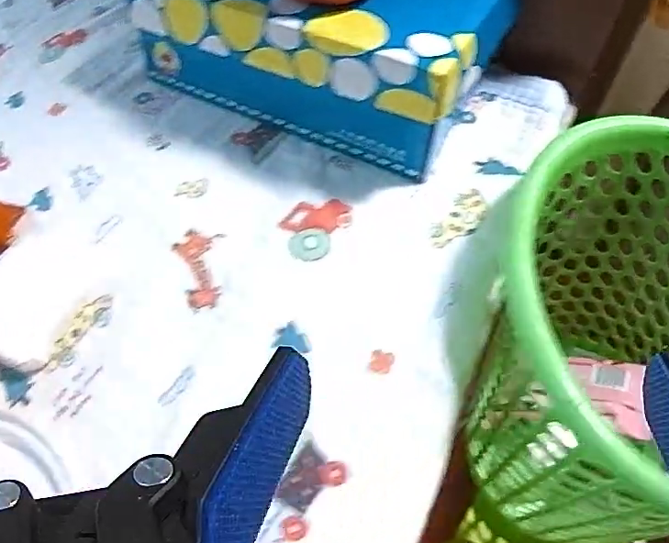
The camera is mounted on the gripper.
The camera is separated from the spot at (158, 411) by 25 centimeters.
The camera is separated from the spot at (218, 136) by 35 centimeters.
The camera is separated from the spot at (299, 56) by 29 centimeters.
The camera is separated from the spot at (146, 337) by 27 centimeters.
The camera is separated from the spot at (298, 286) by 29 centimeters.
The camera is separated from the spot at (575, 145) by 29 centimeters.
